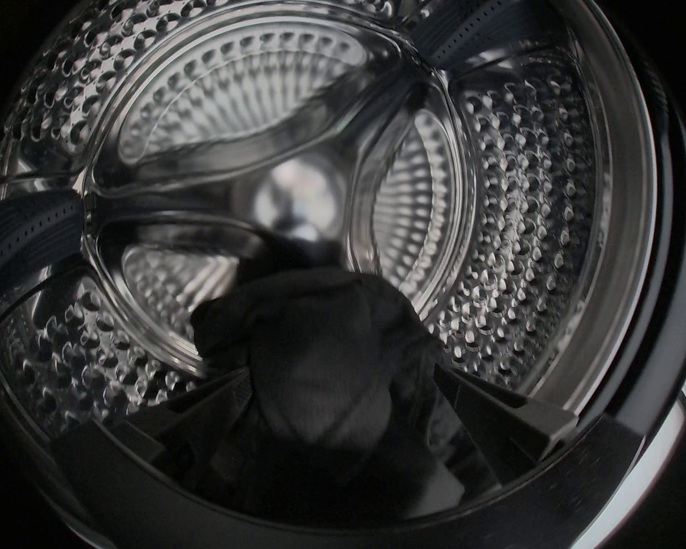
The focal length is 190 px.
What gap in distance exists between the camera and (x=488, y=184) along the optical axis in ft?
0.68

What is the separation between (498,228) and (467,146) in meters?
0.13

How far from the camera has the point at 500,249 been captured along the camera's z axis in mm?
209

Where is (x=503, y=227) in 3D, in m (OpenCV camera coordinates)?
(0.224, -0.065, 0.203)

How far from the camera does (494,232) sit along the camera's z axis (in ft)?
0.71

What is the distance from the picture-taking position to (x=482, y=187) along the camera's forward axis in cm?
21.8

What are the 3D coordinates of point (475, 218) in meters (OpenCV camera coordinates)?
(0.206, -0.086, 0.242)

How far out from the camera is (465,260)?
0.854 ft

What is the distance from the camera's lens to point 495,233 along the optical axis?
0.21 m

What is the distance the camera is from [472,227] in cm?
24.9

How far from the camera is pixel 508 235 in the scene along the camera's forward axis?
0.20 m

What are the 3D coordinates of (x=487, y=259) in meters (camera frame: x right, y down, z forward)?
(0.212, -0.022, 0.227)

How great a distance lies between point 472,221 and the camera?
24.6 cm
